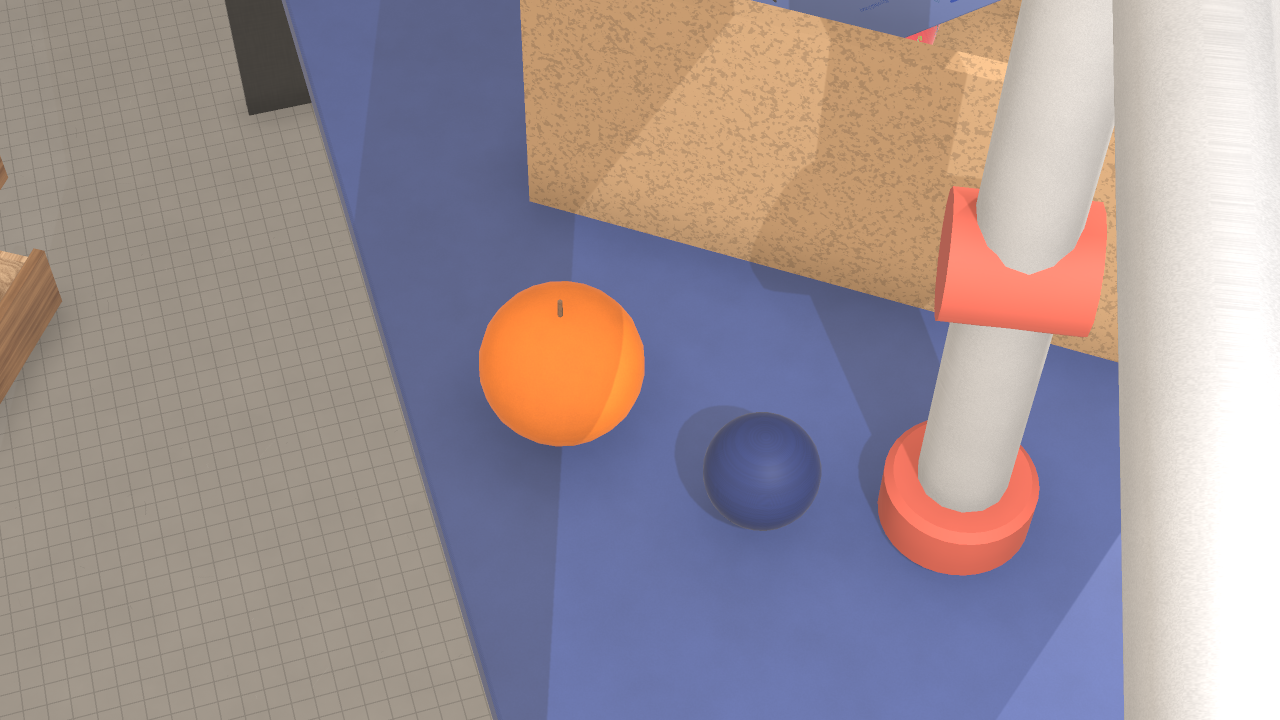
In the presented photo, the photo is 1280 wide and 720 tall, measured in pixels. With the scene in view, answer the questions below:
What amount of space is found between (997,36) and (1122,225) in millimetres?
701

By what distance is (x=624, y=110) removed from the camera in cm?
97.0

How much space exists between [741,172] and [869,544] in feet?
0.667

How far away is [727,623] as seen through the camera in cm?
88.9

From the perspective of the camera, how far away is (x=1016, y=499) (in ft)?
2.926

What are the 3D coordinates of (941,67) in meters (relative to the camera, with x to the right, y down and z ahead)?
(0.139, -0.135, 0.876)

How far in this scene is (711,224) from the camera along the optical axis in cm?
101.4

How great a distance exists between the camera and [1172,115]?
0.456 metres

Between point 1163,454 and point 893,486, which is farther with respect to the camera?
point 893,486

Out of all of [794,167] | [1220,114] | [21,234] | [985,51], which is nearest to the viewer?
[1220,114]

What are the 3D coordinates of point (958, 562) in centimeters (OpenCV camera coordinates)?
(15.0, 9.5, 89.3)

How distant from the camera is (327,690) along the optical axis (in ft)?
5.656

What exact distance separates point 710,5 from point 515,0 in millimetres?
280

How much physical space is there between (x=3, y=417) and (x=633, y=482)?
1160 mm

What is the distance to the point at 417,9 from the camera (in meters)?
1.146

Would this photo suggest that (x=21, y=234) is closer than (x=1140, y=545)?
No

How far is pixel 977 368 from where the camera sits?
31.68 inches
